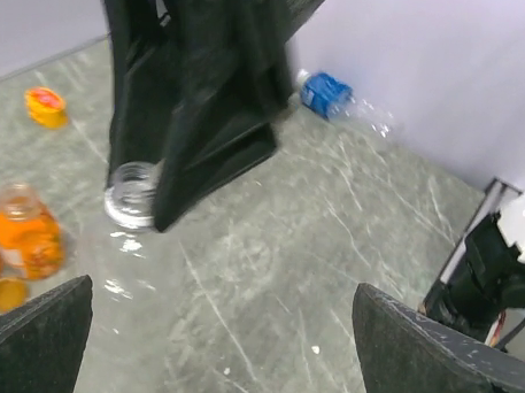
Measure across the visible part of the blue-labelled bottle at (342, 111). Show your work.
Actual size ≈ 6.7 cm
Edge pixels: (334, 125), (354, 94)
Apparent size = √((354 - 334)² + (125 - 94)²) = 37 px
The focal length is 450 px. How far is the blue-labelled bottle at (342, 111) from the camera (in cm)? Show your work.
Depth = focal length · actual size / apparent size = 450 · 6.7 / 37 = 81.5 cm
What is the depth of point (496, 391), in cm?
6.7
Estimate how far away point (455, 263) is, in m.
0.627
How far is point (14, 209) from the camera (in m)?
0.443
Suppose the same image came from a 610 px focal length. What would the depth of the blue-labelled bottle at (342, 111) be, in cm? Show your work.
Depth = focal length · actual size / apparent size = 610 · 6.7 / 37 = 110.5 cm
